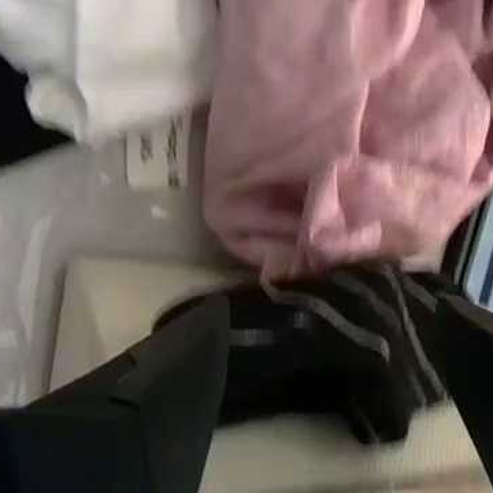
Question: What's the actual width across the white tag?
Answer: 33 mm or so.

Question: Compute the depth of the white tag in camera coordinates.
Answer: Somewhere near 255 mm.

